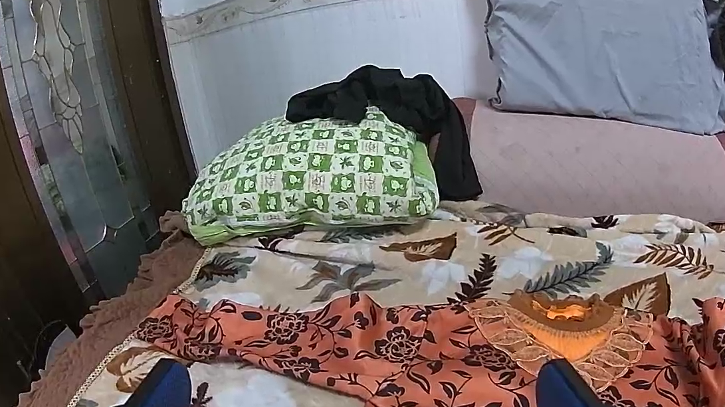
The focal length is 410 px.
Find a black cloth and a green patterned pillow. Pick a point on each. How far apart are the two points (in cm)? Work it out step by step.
Black cloth: at (415, 104), depth: about 82.9 cm
Green patterned pillow: at (312, 173), depth: about 74.9 cm
Offset in the image plane: about 26.6 cm
Depth offset = 82.9 - 74.9 = 8.0 cm
Distance = sqrt(offset in the image plane^2 + depth offset^2) = sqrt(26.6^2 + 8.0^2) = 27.8 cm
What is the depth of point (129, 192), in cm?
110.1
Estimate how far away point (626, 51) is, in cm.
69.2
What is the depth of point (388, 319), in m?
0.574
